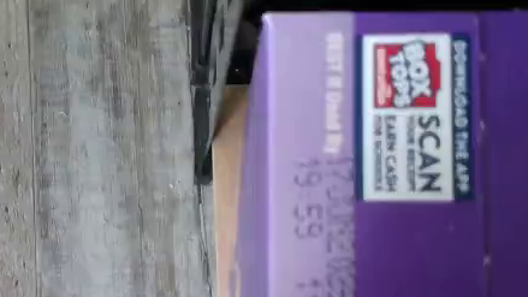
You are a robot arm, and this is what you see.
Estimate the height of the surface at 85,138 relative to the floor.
0 mm
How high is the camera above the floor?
380 mm
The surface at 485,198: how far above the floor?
276 mm
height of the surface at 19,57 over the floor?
0 mm
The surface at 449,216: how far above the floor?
276 mm
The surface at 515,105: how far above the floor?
276 mm
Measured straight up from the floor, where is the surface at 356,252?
274 mm
